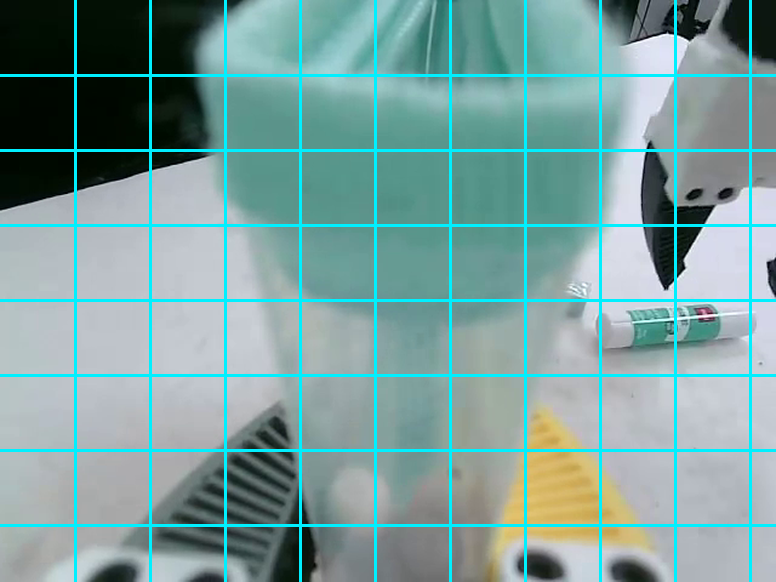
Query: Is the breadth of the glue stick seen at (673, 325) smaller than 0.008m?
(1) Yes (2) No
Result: 2
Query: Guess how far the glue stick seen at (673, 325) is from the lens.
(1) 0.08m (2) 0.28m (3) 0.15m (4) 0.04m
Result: 2
